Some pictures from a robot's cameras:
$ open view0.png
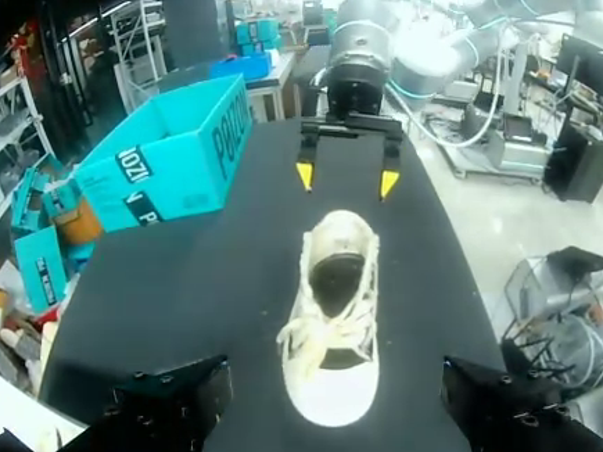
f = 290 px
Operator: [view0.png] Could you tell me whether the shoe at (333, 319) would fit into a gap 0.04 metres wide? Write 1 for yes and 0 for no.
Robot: 0
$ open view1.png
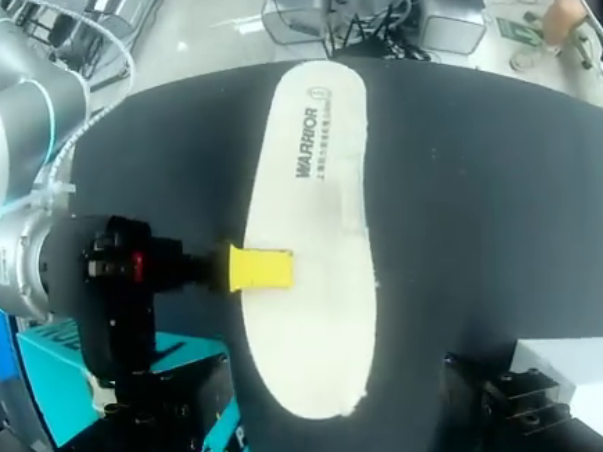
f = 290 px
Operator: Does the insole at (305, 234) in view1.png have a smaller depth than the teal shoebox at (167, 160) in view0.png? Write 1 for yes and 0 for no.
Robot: 1
